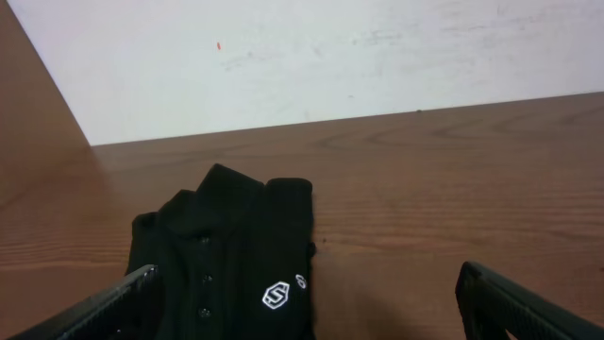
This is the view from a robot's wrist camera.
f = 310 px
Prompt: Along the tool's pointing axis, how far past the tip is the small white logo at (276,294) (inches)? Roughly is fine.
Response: 4in

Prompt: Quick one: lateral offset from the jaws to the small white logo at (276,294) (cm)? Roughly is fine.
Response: Left by 2cm

